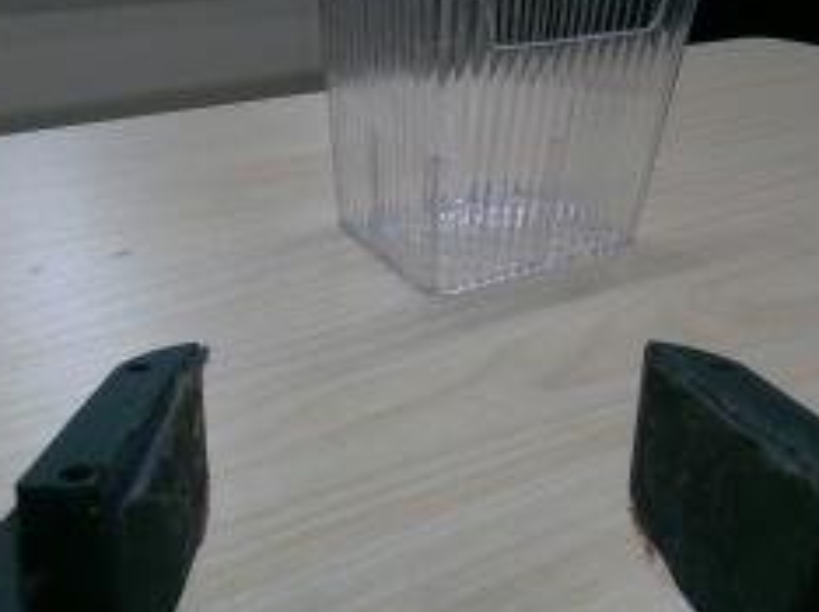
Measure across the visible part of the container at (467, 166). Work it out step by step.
Real size ≈ 12.2 cm
Edge pixels: (330, 106), (666, 106)
Apparent size = 666 − 330 = 336 px
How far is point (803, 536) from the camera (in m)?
0.070
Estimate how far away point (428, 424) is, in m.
0.210
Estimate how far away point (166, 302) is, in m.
0.270
